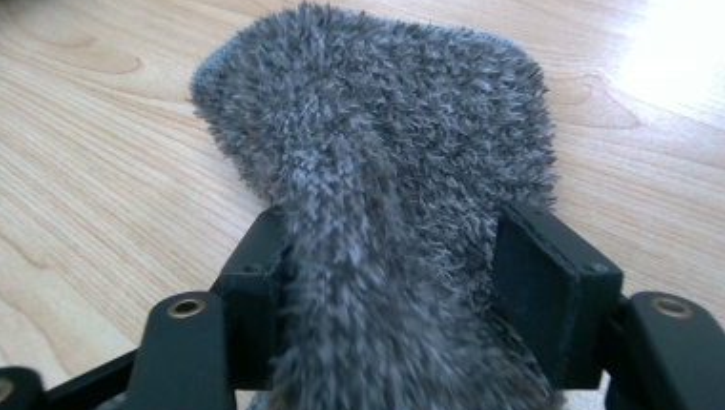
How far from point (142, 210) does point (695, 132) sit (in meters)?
0.206

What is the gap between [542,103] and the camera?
13.3cm

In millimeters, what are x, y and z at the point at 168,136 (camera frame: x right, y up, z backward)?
(-85, 30, -182)

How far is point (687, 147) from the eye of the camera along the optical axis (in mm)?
139

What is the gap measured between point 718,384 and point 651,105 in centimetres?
13.1

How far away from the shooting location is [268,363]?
7.1 cm

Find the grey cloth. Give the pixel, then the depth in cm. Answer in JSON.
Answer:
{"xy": [374, 170], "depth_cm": 9.4}

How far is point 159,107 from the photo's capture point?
192 millimetres

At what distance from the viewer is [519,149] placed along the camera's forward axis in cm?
12.0

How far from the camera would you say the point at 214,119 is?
13.5 centimetres

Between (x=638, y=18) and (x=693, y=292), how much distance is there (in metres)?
0.117

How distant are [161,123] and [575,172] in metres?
0.172

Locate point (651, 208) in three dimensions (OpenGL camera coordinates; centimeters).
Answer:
(9.3, -0.1, -13.2)

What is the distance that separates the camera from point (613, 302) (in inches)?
2.63

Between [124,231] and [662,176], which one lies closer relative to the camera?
[662,176]

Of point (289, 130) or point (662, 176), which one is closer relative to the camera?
point (289, 130)

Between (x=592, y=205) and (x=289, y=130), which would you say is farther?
(x=592, y=205)

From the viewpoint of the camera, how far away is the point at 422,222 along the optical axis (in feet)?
0.345
